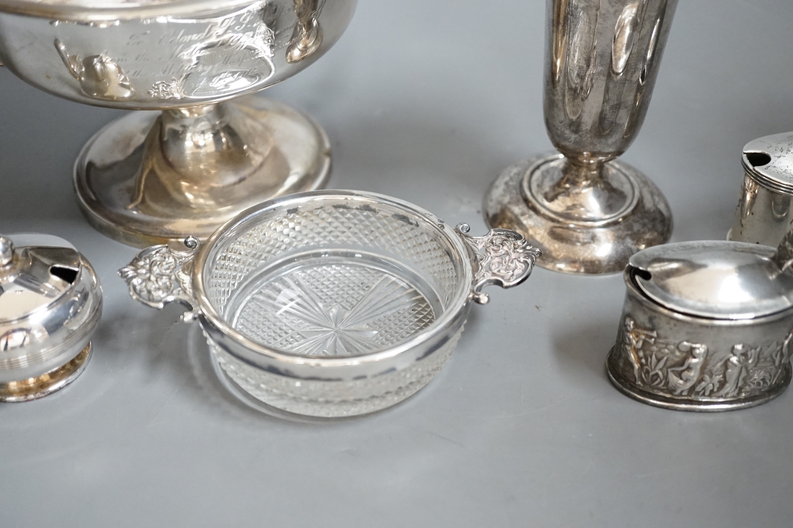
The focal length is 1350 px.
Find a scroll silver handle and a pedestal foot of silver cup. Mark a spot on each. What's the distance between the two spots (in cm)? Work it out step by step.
Scroll silver handle: at (499, 259), depth ≈ 43.6 cm
Pedestal foot of silver cup: at (196, 167), depth ≈ 51.6 cm
Gap across the image ≈ 11.5 cm
Depth gap = 51.6 - 43.6 = 8.0 cm
Total distance = √(gap across the image² + depth gap²) = √(11.5² + 8.0²) = 14.0 cm
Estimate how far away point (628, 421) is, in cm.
43.6
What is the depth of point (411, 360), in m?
0.41
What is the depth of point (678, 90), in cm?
58.8
